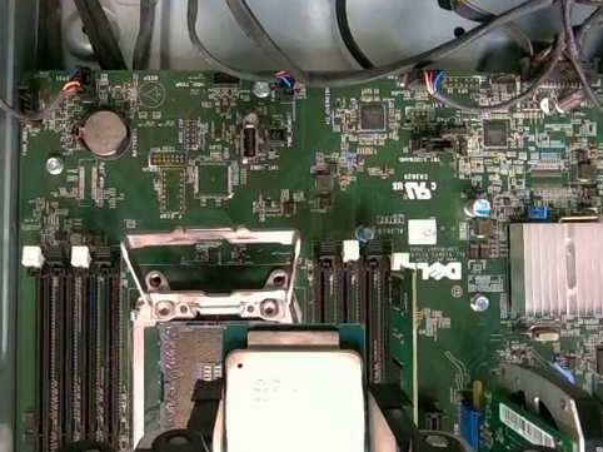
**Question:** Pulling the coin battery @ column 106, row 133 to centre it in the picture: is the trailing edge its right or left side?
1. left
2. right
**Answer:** 1

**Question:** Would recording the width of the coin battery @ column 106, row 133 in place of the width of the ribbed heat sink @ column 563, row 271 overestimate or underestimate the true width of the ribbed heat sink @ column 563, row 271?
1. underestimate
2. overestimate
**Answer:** 1

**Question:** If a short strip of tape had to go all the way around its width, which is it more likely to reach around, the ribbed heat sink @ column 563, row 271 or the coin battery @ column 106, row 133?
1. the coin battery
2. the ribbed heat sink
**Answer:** 1

